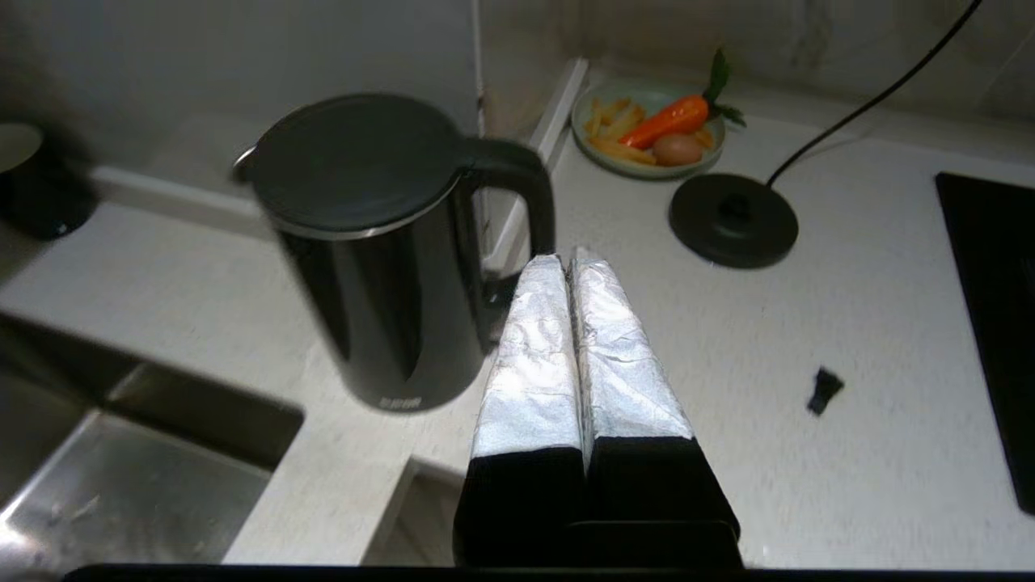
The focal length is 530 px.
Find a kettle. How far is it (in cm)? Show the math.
Position in the image: (381, 267)
Edges: (305, 292), (542, 162)
Apparent span = √((542 − 305)² + (292 − 162)²) = 270 px
Actual span ≈ 17.0 cm
Depth = focal length × actual span ÷ apparent span = 530 × 17.0 ÷ 270 = 33.4 cm
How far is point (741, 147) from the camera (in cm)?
68.8
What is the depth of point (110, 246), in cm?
57.8
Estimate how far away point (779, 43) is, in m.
0.65
